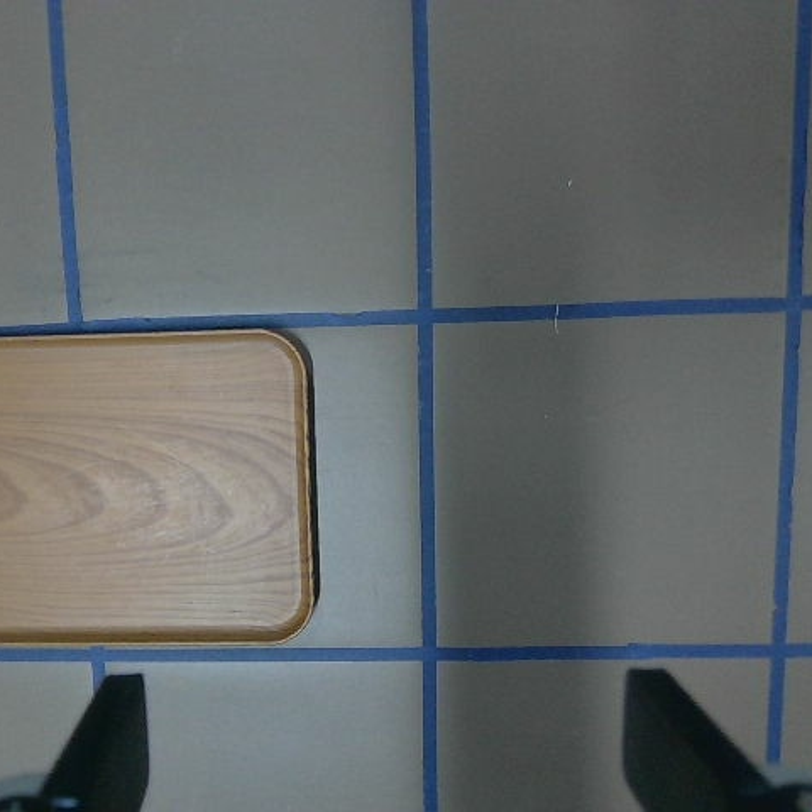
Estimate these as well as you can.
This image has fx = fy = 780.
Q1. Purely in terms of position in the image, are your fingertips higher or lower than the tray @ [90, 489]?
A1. Lower.

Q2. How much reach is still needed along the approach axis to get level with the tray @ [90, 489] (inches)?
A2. Approx. 15.5 in.

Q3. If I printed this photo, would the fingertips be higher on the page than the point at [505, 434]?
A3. No.

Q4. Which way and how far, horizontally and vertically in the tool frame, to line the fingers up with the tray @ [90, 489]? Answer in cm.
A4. 17.5 cm left, 4.2 cm down.

